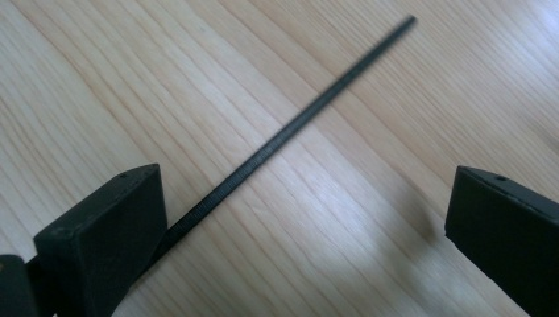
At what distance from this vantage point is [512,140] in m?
0.11

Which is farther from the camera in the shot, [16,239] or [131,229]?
[16,239]

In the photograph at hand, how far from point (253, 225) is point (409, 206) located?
0.182ft

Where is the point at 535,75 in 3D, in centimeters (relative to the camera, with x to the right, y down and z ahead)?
(11.1, -3.6, 12.2)

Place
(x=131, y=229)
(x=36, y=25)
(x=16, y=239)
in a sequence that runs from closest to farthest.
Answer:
(x=131, y=229) < (x=16, y=239) < (x=36, y=25)

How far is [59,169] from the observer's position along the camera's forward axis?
0.10 meters

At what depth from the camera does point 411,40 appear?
0.12 metres

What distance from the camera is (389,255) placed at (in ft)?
0.32

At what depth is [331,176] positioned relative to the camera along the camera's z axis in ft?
0.34

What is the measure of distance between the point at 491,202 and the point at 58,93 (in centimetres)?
14.4

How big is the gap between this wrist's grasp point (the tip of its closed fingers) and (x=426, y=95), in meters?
0.06

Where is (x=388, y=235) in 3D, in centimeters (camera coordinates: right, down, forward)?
(3.8, 2.6, 9.8)

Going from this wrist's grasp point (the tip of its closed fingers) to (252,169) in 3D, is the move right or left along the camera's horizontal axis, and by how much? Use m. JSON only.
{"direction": "left", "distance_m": 0.018}

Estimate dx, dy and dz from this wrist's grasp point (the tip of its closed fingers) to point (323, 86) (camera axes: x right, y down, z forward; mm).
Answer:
(9, -37, 1)

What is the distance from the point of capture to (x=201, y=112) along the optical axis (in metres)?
0.11

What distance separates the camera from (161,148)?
102mm

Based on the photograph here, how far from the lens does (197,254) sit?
0.09 metres

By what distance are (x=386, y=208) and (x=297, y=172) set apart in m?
0.03

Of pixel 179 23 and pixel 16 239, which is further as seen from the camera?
pixel 179 23

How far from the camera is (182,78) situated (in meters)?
0.11

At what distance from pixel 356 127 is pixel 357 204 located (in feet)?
0.10

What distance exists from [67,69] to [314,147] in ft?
0.32

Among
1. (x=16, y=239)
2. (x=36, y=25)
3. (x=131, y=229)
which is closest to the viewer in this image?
(x=131, y=229)

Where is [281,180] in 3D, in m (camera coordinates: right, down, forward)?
(0.001, 0.007, 0.102)

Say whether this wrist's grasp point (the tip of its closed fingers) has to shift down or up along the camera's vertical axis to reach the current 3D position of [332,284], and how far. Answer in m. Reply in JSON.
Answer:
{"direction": "down", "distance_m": 0.033}

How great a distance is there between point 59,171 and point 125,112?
0.03 m
